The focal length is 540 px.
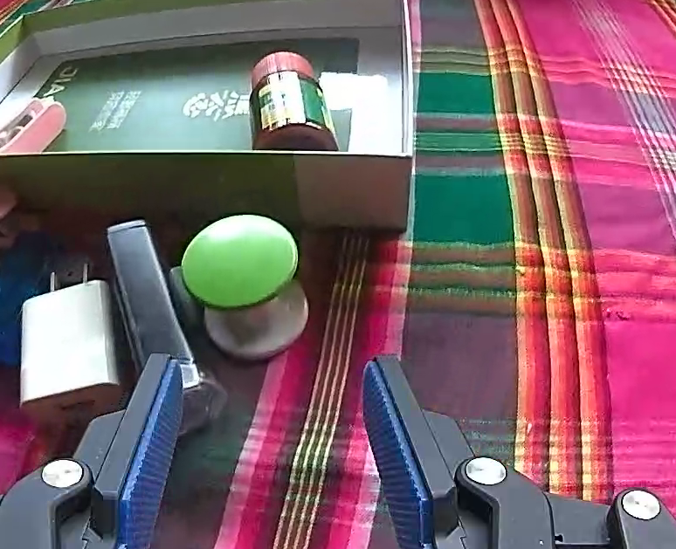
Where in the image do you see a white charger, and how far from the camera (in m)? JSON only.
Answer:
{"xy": [71, 339], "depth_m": 0.146}

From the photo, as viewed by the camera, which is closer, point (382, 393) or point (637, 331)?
point (382, 393)

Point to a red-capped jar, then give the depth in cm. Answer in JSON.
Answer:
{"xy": [292, 95], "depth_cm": 19.1}

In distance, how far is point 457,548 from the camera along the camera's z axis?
0.236 ft

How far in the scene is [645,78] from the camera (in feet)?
0.813

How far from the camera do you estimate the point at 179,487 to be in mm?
139

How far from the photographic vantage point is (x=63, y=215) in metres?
0.202

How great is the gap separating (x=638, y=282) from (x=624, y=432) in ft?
0.188

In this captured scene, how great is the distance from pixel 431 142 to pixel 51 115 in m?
0.180

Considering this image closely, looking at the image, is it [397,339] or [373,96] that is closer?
[397,339]

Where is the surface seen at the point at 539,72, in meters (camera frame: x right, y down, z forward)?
(0.107, -0.101, 0.250)

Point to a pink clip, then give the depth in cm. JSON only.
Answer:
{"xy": [25, 125], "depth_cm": 22.6}

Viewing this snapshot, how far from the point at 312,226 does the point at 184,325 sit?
66 mm

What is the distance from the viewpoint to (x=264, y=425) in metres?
0.150

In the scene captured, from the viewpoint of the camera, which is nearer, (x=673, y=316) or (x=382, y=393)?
(x=382, y=393)

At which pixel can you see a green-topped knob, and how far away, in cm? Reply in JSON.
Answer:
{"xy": [244, 273], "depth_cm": 14.6}

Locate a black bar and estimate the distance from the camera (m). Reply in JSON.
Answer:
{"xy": [148, 305], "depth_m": 0.146}

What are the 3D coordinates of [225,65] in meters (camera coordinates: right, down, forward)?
(-0.057, -0.110, 0.263)

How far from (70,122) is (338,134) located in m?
0.141

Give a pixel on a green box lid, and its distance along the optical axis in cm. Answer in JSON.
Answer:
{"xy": [148, 181], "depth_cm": 18.2}

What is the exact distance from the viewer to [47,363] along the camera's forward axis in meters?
0.141

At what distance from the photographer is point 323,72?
9.87 inches

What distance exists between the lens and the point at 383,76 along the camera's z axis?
0.245 m
